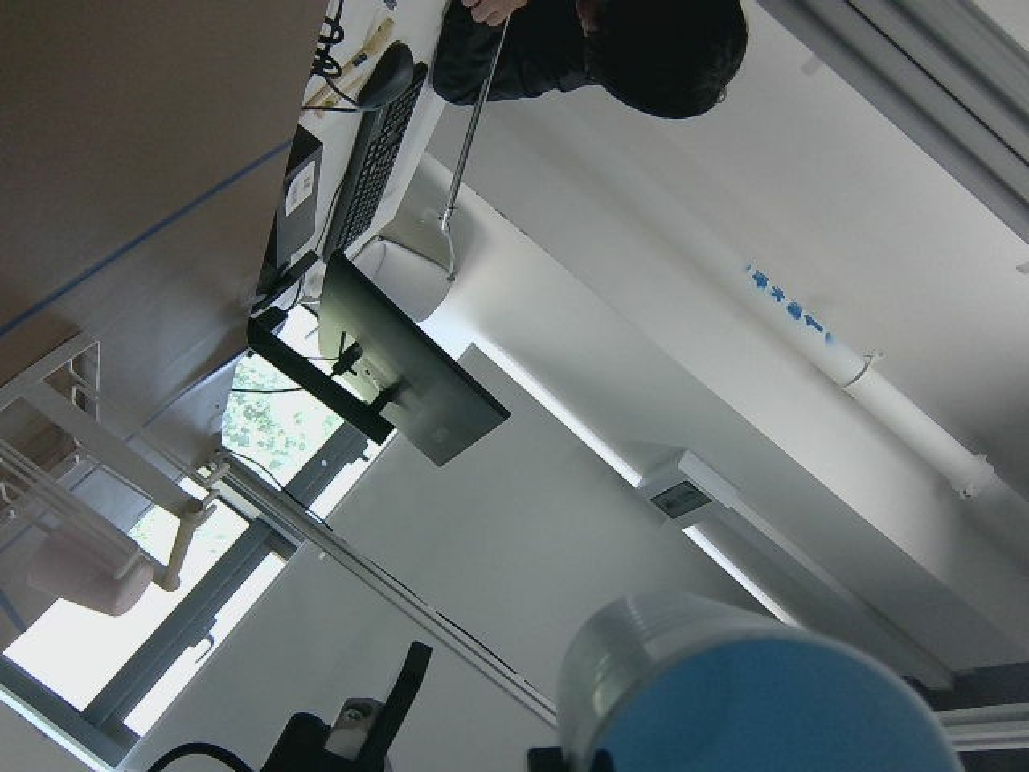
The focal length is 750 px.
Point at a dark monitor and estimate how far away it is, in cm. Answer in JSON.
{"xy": [438, 406], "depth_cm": 111.3}
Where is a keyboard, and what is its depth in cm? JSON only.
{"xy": [380, 135], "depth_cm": 120.0}
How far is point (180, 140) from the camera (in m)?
0.545
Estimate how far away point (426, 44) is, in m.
1.148
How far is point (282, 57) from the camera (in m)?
0.584
